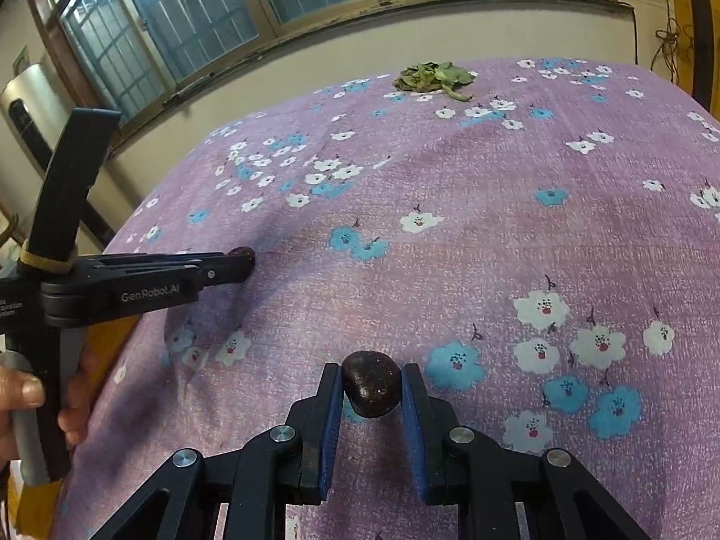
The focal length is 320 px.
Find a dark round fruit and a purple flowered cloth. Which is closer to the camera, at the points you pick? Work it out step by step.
Dark round fruit: pixel (371, 376), depth ~ 11.4 cm
Purple flowered cloth: pixel (540, 241), depth ~ 16.1 cm
Depths: 11.4 < 16.1
Answer: dark round fruit
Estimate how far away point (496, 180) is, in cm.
20.5
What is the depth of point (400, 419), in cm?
12.8
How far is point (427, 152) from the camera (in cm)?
24.6
